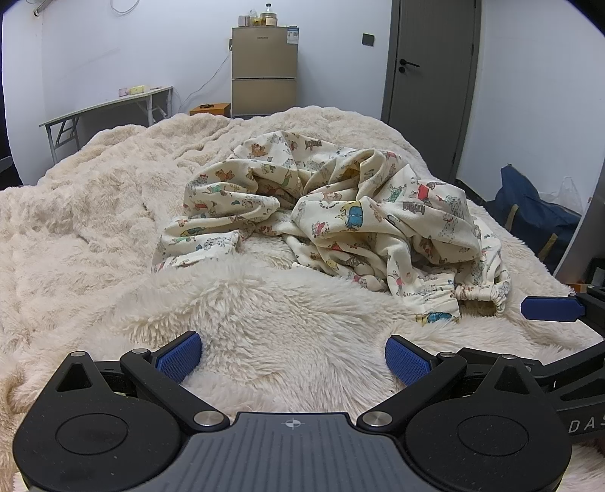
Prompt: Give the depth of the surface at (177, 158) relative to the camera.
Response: Approximately 74.7 centimetres.

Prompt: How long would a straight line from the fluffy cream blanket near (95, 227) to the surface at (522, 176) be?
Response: Around 162.5 centimetres.

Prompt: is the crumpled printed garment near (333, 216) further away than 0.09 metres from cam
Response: yes

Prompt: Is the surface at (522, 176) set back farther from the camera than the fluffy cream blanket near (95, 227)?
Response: yes

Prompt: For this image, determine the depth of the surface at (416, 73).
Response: Roughly 151.1 centimetres.

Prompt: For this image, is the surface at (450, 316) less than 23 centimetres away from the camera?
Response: yes

